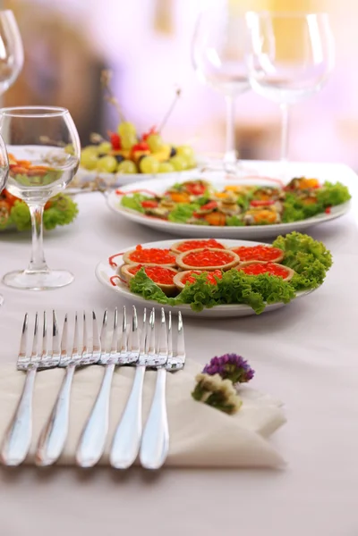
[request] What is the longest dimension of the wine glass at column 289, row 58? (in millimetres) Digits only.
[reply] 216
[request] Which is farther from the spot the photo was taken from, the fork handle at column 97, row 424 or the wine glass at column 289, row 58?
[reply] wine glass
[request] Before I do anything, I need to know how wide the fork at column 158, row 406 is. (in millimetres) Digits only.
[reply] 27
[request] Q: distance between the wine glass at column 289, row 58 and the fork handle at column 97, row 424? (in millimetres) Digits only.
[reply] 863
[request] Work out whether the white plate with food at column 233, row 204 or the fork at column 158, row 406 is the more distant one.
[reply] white plate with food
